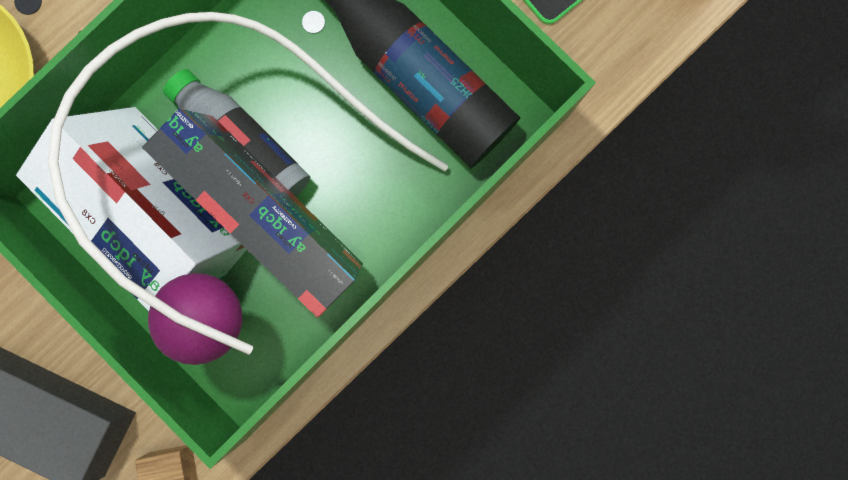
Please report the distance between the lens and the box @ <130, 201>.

61.2 centimetres

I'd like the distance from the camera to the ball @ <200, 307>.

57.6 centimetres

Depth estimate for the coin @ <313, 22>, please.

73.7 centimetres

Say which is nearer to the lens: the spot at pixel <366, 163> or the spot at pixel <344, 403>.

the spot at pixel <366, 163>

